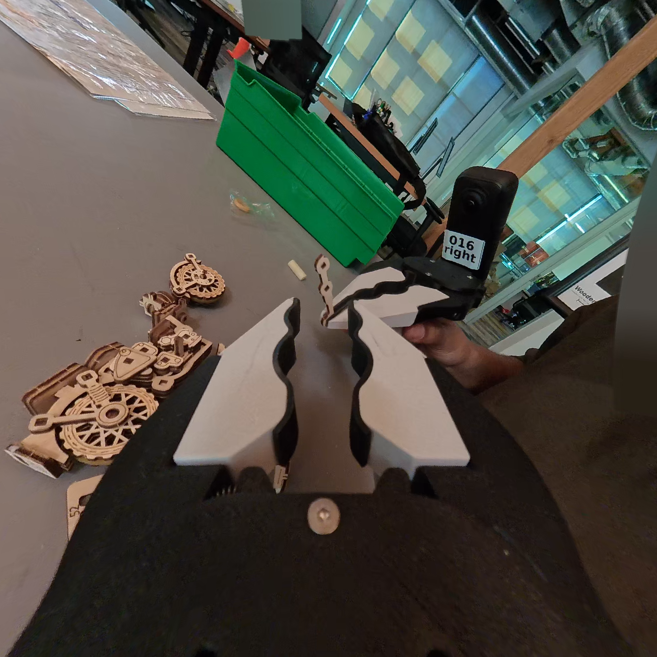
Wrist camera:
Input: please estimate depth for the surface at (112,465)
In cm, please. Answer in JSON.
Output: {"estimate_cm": 6.2}
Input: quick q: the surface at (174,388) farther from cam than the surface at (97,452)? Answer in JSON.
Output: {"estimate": true}
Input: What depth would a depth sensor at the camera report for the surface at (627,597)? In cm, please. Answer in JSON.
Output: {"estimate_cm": 14.2}
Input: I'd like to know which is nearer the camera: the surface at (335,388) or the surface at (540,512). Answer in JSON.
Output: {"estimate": "surface at (540,512)"}
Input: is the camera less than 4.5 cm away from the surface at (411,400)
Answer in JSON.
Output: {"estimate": false}
